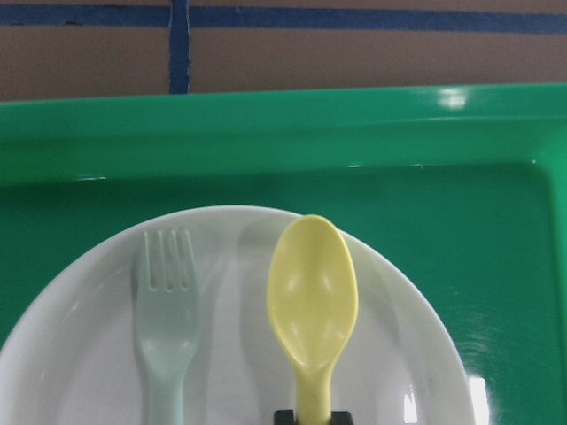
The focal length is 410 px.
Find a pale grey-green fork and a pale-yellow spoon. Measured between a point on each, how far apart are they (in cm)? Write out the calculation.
Pale grey-green fork: pixel (166, 336), depth ≈ 16.4 cm
Pale-yellow spoon: pixel (312, 297), depth ≈ 15.8 cm
Offset across the image ≈ 6.0 cm
Depth offset = 16.4 - 15.8 = 0.6 cm
Distance = sqrt(offset across the image^2 + depth offset^2) = sqrt(6.0^2 + 0.6^2) = 6.0 cm
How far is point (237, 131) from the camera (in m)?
0.152
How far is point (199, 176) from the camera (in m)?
0.179
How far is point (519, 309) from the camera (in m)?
0.183
